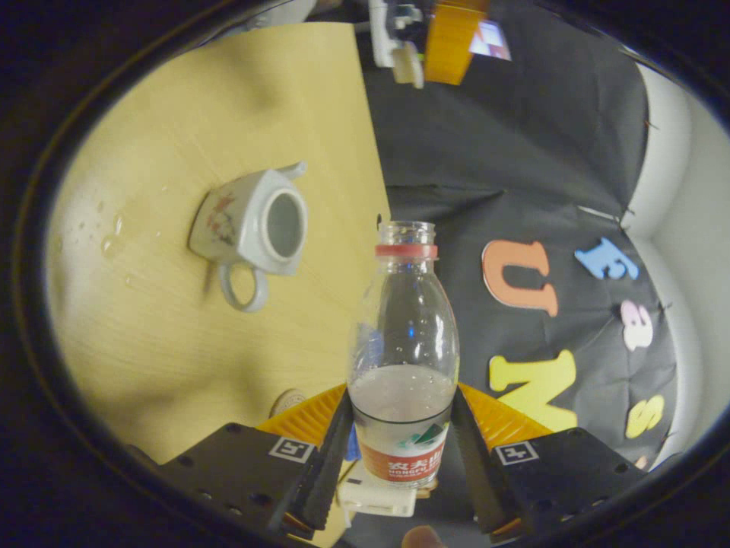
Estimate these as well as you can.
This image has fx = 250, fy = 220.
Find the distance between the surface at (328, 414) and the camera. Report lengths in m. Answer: The surface at (328, 414) sits about 0.100 meters away.
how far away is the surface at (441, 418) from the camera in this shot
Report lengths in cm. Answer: The depth is 10.0 centimeters.
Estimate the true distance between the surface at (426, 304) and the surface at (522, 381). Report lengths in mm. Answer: Straight line: 648 millimeters.
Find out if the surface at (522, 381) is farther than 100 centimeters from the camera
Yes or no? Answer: No
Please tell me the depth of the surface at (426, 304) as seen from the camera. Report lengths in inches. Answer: 4.3 inches.
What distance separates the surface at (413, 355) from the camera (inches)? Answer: 4.0 inches, roughly.
